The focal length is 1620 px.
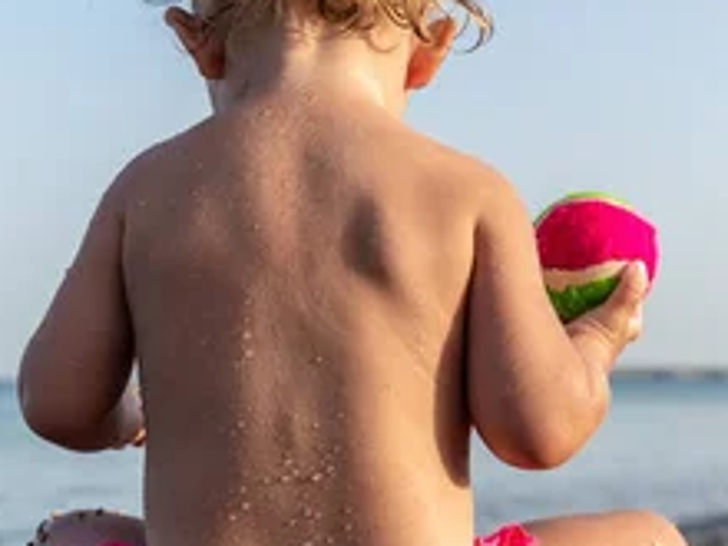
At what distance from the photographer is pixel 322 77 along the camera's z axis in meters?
3.27

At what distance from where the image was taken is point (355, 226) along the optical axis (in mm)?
3053

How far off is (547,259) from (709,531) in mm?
7580

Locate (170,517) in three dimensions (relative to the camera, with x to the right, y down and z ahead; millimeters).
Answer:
(-374, 472, 3199)

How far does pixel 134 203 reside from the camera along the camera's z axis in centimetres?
323

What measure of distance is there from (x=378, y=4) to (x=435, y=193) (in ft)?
1.57

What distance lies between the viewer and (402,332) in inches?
121

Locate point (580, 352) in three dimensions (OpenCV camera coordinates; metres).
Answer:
(0.46, 0.17, 3.44)

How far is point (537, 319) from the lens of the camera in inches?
124

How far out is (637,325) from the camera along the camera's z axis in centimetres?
363

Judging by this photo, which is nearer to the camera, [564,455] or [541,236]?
[564,455]

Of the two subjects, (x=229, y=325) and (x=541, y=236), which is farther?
(x=541, y=236)

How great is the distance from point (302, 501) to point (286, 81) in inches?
32.8

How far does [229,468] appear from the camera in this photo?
311 centimetres

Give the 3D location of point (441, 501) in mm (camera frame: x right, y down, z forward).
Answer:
(152, 440, 3172)

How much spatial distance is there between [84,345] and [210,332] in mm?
309

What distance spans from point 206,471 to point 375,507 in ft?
1.08

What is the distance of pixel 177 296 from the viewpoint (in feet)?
10.3

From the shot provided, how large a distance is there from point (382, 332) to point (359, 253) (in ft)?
0.51

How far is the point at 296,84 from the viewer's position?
325 cm

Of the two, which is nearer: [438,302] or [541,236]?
[438,302]
